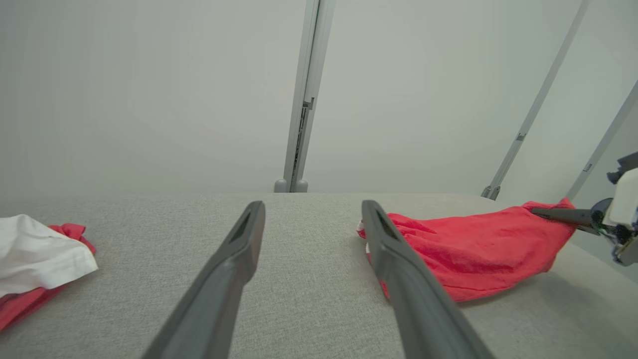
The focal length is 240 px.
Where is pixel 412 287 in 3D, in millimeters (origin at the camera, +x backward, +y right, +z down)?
(-68, 26, 27)

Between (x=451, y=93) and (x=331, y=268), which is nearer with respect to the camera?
(x=331, y=268)

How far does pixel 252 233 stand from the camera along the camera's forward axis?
86 mm

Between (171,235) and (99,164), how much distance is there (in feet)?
1.650

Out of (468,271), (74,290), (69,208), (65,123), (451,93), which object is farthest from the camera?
(451,93)

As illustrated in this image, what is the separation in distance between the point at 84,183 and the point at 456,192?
1.326 metres

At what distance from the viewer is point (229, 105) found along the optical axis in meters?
0.635

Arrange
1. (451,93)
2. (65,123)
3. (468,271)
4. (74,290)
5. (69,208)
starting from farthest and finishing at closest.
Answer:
(451,93) → (65,123) → (69,208) → (468,271) → (74,290)

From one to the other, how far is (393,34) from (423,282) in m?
0.796

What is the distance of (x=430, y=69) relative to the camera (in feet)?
2.540

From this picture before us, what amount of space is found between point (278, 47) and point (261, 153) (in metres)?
0.286

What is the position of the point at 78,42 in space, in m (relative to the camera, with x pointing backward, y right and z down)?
(-0.477, -0.504, -0.310)

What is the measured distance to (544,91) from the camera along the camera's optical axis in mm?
980

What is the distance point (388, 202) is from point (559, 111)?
1.119 metres

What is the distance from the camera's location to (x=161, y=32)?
519 mm

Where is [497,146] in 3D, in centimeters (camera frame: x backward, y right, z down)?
(-105.0, 77.8, -19.2)

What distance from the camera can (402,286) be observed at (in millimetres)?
70

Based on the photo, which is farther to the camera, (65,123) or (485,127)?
(485,127)

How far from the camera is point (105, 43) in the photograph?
49.5 cm

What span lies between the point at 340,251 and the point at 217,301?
0.261 meters

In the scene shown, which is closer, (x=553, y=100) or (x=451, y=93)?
(x=451, y=93)

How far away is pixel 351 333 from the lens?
0.715ft

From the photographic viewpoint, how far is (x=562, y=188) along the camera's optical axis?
41.41 inches
